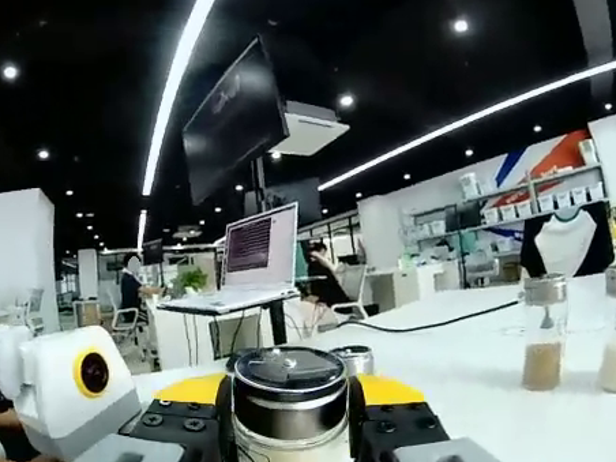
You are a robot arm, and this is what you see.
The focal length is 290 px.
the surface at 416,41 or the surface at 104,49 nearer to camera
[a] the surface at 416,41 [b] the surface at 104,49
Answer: b
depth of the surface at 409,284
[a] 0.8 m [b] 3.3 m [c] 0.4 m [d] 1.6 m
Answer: b
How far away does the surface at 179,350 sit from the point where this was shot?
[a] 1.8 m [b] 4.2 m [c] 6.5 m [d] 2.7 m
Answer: a
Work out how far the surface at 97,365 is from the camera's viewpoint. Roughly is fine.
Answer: 0.1 m
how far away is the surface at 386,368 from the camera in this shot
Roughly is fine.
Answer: 0.4 m
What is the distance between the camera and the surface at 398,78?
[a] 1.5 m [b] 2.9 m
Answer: b
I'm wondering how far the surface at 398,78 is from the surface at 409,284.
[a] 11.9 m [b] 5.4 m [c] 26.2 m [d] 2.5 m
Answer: d
